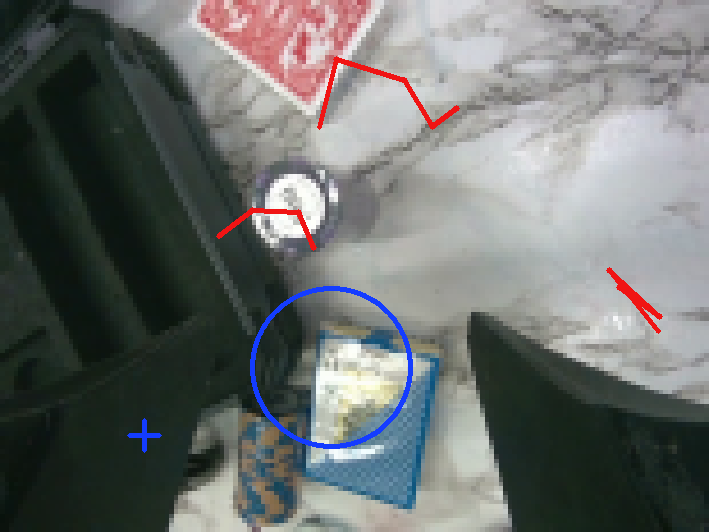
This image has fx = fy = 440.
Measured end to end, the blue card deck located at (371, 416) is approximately 92 mm.
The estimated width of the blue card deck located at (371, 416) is 64 mm.
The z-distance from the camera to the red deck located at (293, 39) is 215 mm.
